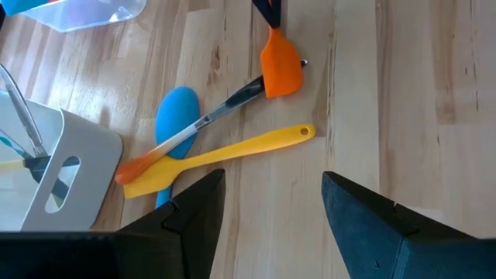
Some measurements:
If I put my fingers on the left side of the yellow spatula at pixel (x=233, y=151), from the camera's view, are they between the yellow spatula at pixel (x=233, y=151) and the orange handle at pixel (x=136, y=166)?
Answer: Yes.
Without any mirroring error, which side of the gripper does the blue spatula at pixel (x=177, y=116) show up on in the camera image, left or right?
Answer: Left.
To slide the yellow spatula at pixel (x=233, y=151) until it touches the orange handle at pixel (x=136, y=166), which way, left or right, must the yellow spatula at pixel (x=233, y=151) be pushed as seen in the image?
Answer: Left.
Would a small move of the gripper to the camera's left take it farther from the blue spatula at pixel (x=177, y=116)?
Answer: No.
If the photo is rotated 90 degrees clockwise, which ends up farther right: the orange handle at pixel (x=136, y=166) or the blue spatula at pixel (x=177, y=116)?
Answer: The blue spatula.
